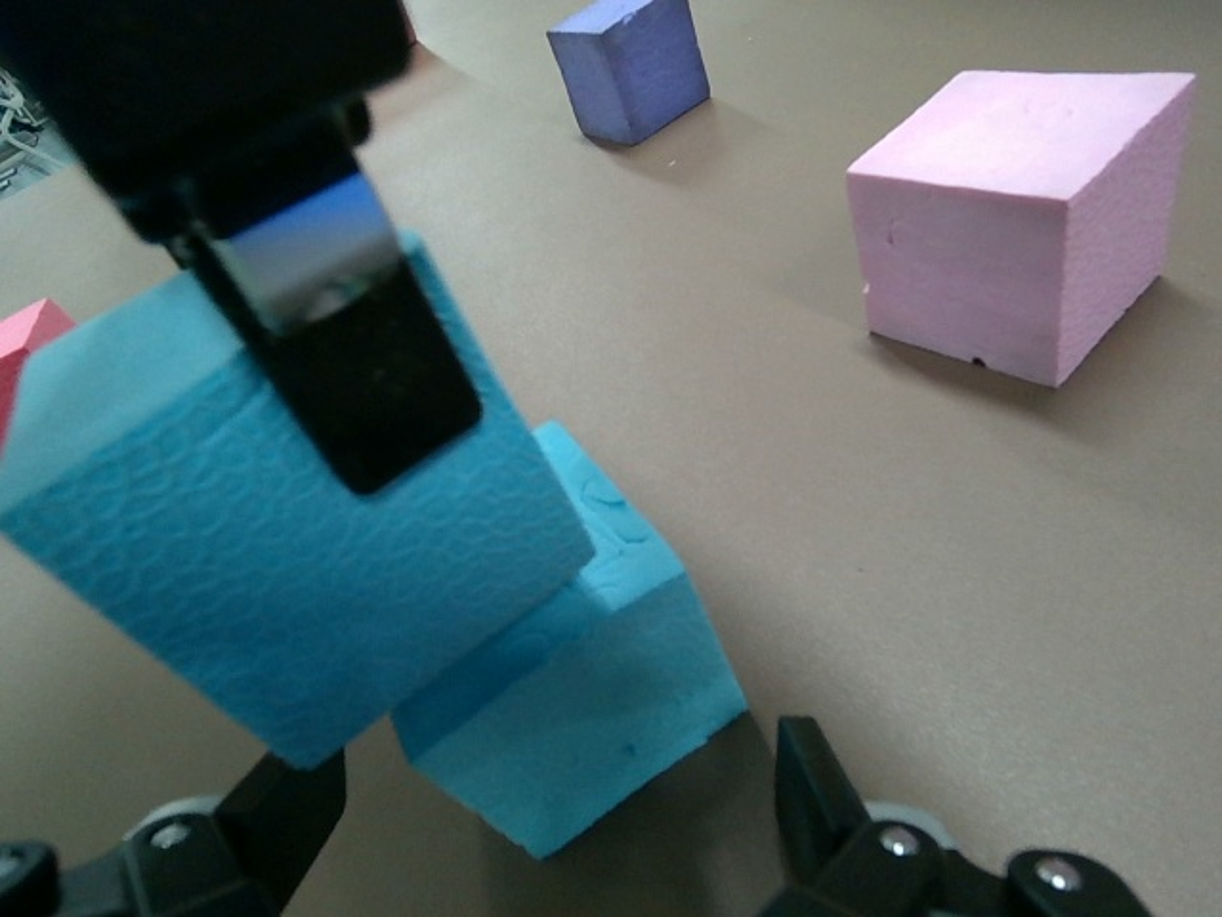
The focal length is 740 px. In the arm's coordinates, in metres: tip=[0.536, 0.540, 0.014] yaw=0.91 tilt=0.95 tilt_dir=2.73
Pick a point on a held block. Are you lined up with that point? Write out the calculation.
Held block: pixel (289, 556)
Spot straight below the gripper: (566, 730)
Error right in the image ≈ -0.005 m
Error up in the image ≈ -0.014 m (as if seen from straight overhead; perspective puts the point's pixel above the landing spot)
Image right, in the arm's axes = (cos(yaw), sin(yaw)) = (cos(0.91), sin(0.91)) = (0.614, 0.790)
Image up, in the arm's axes = (-sin(yaw), cos(yaw)) = (-0.790, 0.614)
Move = error right × image right + error up × image up = -0.005 × (0.614, 0.790) + (-0.014) × (-0.790, 0.614) = (0.008, -0.013) m
New position = tip + move = (0.536, 0.540) + (0.008, -0.013) = (0.544, 0.527) m
Length of the move = √(0.008² + (-0.013)²) = 0.015 m
Lined up (within 0.02 m)? 0.015 < 0.02, so yes
